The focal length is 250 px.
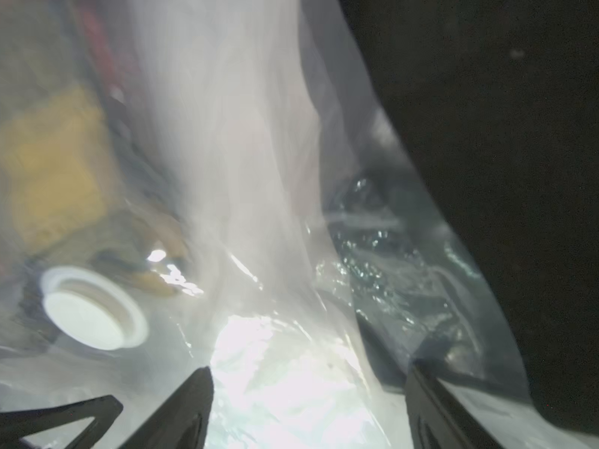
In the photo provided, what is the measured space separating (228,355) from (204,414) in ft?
0.133

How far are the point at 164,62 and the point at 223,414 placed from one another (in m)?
0.171

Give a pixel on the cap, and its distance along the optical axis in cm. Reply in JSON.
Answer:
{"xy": [87, 315], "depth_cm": 12.6}

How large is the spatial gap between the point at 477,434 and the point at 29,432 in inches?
9.27

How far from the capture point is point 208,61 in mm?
97

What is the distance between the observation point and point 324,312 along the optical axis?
0.352 feet

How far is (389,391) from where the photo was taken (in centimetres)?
10.2

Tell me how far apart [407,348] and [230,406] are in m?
0.103

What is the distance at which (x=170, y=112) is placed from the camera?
106mm

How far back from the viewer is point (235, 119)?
0.331 feet

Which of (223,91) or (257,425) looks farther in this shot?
(257,425)

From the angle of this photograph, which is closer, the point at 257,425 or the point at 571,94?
the point at 571,94

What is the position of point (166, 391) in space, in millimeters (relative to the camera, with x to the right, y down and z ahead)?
(-87, 102, 156)

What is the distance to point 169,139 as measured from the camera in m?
0.110

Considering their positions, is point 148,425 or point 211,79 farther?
point 211,79

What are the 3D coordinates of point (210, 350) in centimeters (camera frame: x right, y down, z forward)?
(-4.9, 6.5, 13.3)

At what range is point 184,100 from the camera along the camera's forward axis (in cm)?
10.3

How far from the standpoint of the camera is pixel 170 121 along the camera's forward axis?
10.7 cm
